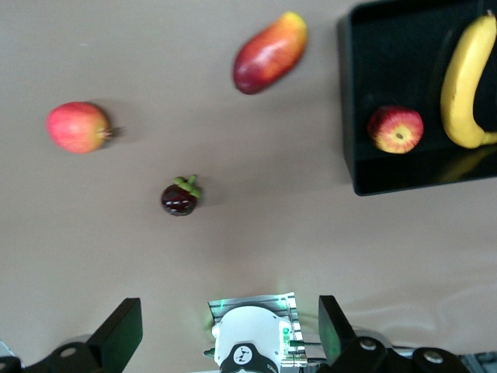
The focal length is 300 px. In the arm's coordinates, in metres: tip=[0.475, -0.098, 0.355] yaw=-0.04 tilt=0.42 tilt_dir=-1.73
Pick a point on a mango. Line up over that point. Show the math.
Mango: at (269, 54)
Going straight down, the gripper lands at: (255, 119)
Offset right in the image ≈ 0.022 m
Offset up in the image ≈ 0.101 m
Image right, in the arm's axes = (cos(yaw), sin(yaw)) = (cos(-0.04), sin(-0.04)) = (0.999, -0.040)
Image up, in the arm's axes = (-sin(yaw), cos(yaw)) = (0.040, 0.999)
Move = offset right * image right + offset up * image up = 0.022 * (0.999, -0.040) + 0.101 * (0.040, 0.999) = (0.026, 0.100) m
Target = tip + move = (0.475, -0.098) + (0.026, 0.100) = (0.501, 0.002) m
Distance to move = sqrt(0.026^2 + 0.100^2) = 0.103 m
Lined up before moving (within 0.02 m)? 0.103 >= 0.02, so no
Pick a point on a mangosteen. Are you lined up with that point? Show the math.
Mangosteen: at (179, 199)
Going straight down, the gripper lands at: (255, 119)
Offset right in the image ≈ -0.123 m
Offset up in the image ≈ -0.118 m
Image right, in the arm's axes = (cos(yaw), sin(yaw)) = (cos(-0.04), sin(-0.04)) = (0.999, -0.040)
Image up, in the arm's axes = (-sin(yaw), cos(yaw)) = (0.040, 0.999)
Move = offset right * image right + offset up * image up = -0.123 * (0.999, -0.040) + (-0.118) * (0.040, 0.999) = (-0.128, -0.113) m
Target = tip + move = (0.475, -0.098) + (-0.128, -0.113) = (0.347, -0.211) m
Distance to move = sqrt((-0.128)^2 + (-0.113)^2) = 0.171 m
Lined up (within 0.02 m)? 0.171 >= 0.02, so no
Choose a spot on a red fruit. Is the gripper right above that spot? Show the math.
Red fruit: at (78, 126)
Going straight down, the gripper lands at: (255, 119)
Offset right in the image ≈ -0.252 m
Offset up in the image ≈ 0.012 m (measured parallel to the ground, though from here the point appears below the landing spot)
Image right, in the arm's axes = (cos(yaw), sin(yaw)) = (cos(-0.04), sin(-0.04)) = (0.999, -0.040)
Image up, in the arm's axes = (-sin(yaw), cos(yaw)) = (0.040, 0.999)
Move = offset right * image right + offset up * image up = -0.252 * (0.999, -0.040) + 0.012 * (0.040, 0.999) = (-0.251, 0.022) m
Target = tip + move = (0.475, -0.098) + (-0.251, 0.022) = (0.224, -0.076) m
Distance to move = sqrt((-0.251)^2 + 0.022^2) = 0.252 m
Lined up (within 0.02 m)? 0.252 >= 0.02, so no
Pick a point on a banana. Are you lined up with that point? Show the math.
Banana: at (463, 86)
Going straight down, the gripper lands at: (255, 119)
Offset right in the image ≈ 0.292 m
Offset up in the image ≈ 0.054 m
Image right, in the arm's axes = (cos(yaw), sin(yaw)) = (cos(-0.04), sin(-0.04)) = (0.999, -0.040)
Image up, in the arm's axes = (-sin(yaw), cos(yaw)) = (0.040, 0.999)
Move = offset right * image right + offset up * image up = 0.292 * (0.999, -0.040) + 0.054 * (0.040, 0.999) = (0.294, 0.042) m
Target = tip + move = (0.475, -0.098) + (0.294, 0.042) = (0.769, -0.056) m
Distance to move = sqrt(0.294^2 + 0.042^2) = 0.297 m
Lined up (within 0.02 m)? 0.297 >= 0.02, so no
